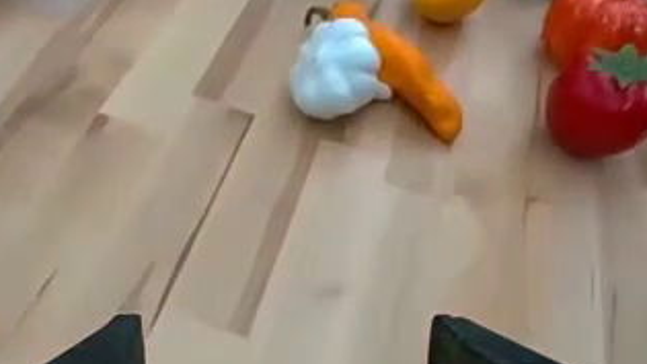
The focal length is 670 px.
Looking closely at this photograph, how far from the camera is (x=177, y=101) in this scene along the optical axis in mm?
415

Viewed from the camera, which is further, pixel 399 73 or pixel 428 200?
pixel 399 73

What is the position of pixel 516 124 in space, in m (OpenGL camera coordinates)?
(0.130, 0.039, -0.484)

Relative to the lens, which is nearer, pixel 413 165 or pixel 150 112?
pixel 150 112

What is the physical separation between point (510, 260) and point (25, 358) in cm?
26.5

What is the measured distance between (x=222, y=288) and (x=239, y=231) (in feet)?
0.128

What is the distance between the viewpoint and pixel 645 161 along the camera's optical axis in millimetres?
492

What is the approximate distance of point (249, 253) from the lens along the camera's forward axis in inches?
13.66

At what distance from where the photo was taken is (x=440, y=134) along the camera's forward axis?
0.448 metres

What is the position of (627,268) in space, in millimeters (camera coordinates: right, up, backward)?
(175, -51, -413)

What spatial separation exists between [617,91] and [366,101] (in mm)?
152

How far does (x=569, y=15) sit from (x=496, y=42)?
55 millimetres

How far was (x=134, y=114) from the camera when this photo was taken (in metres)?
0.396

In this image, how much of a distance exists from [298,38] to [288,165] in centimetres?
13.2

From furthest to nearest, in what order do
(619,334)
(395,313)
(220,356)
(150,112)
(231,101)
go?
(231,101) → (150,112) → (619,334) → (395,313) → (220,356)

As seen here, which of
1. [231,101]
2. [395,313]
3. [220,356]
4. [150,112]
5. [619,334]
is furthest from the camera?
[231,101]

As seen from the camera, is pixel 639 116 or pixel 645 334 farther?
pixel 639 116

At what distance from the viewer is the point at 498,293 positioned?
374 mm

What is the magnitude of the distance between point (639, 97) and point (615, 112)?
16mm

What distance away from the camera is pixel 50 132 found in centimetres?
36.9

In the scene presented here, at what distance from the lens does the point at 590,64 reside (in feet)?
1.477

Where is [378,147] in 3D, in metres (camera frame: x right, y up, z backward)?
(0.033, 0.021, -0.432)

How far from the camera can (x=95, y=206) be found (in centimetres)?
34.1
